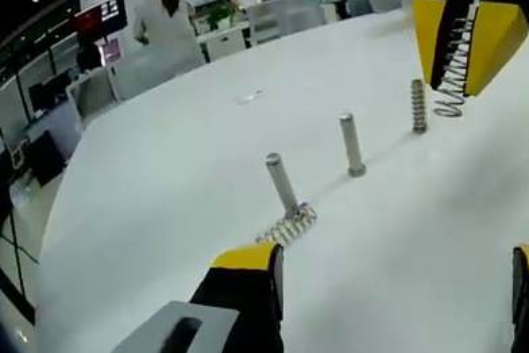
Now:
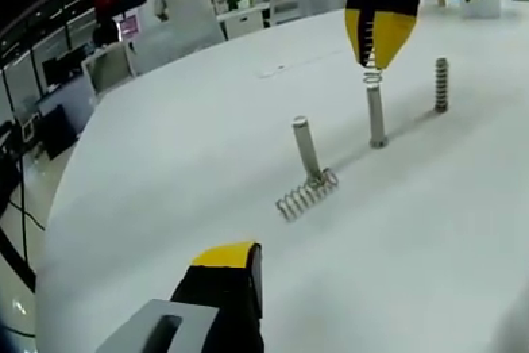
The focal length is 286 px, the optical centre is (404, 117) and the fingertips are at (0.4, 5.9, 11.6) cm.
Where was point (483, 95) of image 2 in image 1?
[463, 112]
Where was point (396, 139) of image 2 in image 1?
[374, 166]
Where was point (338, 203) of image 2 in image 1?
[319, 234]
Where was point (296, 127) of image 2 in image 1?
[269, 165]
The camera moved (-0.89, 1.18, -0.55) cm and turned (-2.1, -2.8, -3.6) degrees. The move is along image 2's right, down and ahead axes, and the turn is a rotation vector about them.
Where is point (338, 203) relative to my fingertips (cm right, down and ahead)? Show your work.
In image 1: (319, 234)
Lens distortion: too large to triangulate
Estimated depth ≈ 19.9 cm
Right of the camera ≈ -4.9 cm
Down from the camera ≈ 6.3 cm
From the fingertips = (right, down, depth) − fingertips = (-4.9, 6.3, 19.9) − (0.4, 5.9, 11.6) = (-5.3, 0.4, 8.3) cm
Would closing now pinch that exact spot? no
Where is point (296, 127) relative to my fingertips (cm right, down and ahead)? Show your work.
In image 1: (269, 165)
Lens distortion: too large to triangulate
Estimated depth ≈ 19.0 cm
Right of the camera ≈ -7.6 cm
Down from the camera ≈ 0.7 cm
From the fingertips = (right, down, depth) − fingertips = (-7.6, 0.7, 19.0) − (0.4, 5.9, 11.6) = (-8.0, -5.2, 7.4) cm
Would closing now pinch that exact spot? no
